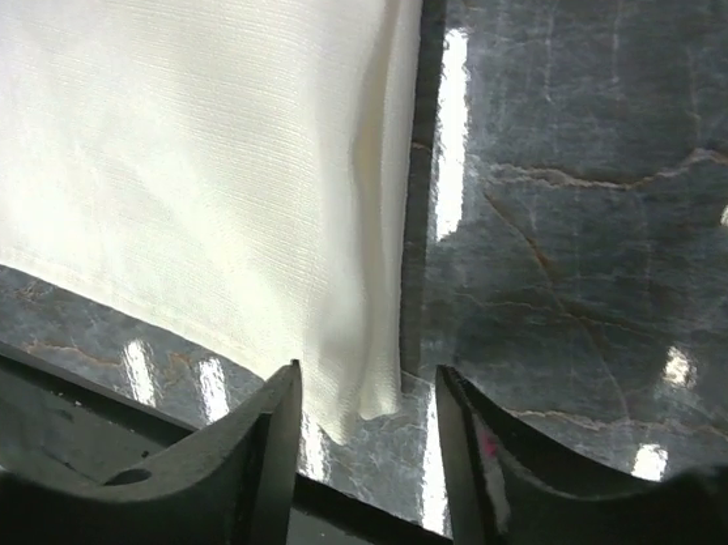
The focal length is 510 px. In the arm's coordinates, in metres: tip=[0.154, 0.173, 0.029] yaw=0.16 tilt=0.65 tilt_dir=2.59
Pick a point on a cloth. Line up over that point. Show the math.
Cloth: pixel (187, 160)
Where the gripper would land: (394, 352)
Offset right in the picture ≈ -0.076 m
Offset up in the picture ≈ 0.053 m
Picture right, in the arm's axes = (cos(yaw), sin(yaw)) = (cos(0.16), sin(0.16)) = (0.987, 0.159)
Picture up, in the arm's axes = (-sin(yaw), cos(yaw)) = (-0.159, 0.987)
Move = offset right × picture right + offset up × picture up = -0.076 × (0.987, 0.159) + 0.053 × (-0.159, 0.987) = (-0.083, 0.040) m
Goal = tip + move = (0.154, 0.173) + (-0.083, 0.040) = (0.071, 0.213) m
Distance to move = √((-0.083)² + 0.040²) = 0.092 m
Lined up before moving (within 0.02 m)? 0.092 ≥ 0.02, so no
